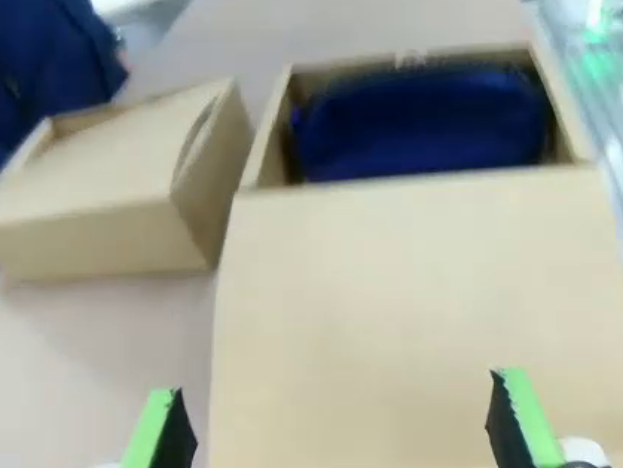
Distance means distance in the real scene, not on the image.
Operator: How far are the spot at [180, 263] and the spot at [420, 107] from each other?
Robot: ~9.3 inches.
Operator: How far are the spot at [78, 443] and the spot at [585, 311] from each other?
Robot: ~13.9 inches.
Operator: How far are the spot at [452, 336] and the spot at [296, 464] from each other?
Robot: ~4.2 inches.
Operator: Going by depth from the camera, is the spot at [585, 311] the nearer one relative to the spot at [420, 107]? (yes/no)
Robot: Yes.
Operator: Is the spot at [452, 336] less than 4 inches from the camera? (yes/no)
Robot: No.
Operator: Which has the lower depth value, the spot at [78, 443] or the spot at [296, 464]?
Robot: The spot at [296, 464].
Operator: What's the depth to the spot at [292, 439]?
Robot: ~10.6 inches.
